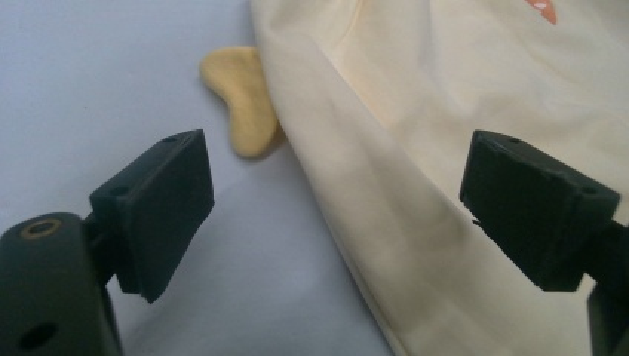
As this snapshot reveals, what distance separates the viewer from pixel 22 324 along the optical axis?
45 millimetres

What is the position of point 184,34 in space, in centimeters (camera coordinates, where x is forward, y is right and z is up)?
(14.5, -5.9, 6.5)

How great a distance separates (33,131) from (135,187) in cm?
8.7

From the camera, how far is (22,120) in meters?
0.119

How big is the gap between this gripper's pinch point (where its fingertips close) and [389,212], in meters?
0.033

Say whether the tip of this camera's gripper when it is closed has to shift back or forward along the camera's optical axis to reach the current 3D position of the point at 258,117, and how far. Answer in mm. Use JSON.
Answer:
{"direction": "forward", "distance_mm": 24}

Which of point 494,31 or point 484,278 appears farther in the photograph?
point 494,31

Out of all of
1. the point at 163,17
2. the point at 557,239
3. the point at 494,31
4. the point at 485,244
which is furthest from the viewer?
the point at 494,31

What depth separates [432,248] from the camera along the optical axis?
123 mm

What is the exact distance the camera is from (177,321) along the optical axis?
10.6 cm

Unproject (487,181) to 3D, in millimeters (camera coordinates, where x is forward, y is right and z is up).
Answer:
(88, 47, -1)

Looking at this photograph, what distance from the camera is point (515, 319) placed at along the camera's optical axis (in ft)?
0.410

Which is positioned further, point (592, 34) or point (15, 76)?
point (592, 34)

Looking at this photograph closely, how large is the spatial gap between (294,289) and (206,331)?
3.2cm

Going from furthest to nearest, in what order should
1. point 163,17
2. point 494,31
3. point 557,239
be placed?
point 494,31 > point 163,17 > point 557,239

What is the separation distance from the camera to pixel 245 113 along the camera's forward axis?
5.16 inches

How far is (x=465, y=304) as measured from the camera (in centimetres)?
12.3

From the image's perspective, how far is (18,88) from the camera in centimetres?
12.3

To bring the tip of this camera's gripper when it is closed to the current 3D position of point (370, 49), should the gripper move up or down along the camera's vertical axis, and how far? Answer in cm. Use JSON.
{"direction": "up", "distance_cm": 5.6}

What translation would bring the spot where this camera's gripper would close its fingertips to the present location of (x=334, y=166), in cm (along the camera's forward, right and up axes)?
(1.4, 0.3, 0.0)

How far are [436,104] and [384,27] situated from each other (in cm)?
4.6

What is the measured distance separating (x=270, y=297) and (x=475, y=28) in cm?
16.7

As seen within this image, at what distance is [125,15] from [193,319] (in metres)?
0.133

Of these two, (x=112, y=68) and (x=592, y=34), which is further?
(x=592, y=34)

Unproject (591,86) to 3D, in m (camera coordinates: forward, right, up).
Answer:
(0.164, 0.142, 0.047)

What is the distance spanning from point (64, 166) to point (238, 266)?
7.3cm

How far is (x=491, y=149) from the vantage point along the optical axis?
0.085m
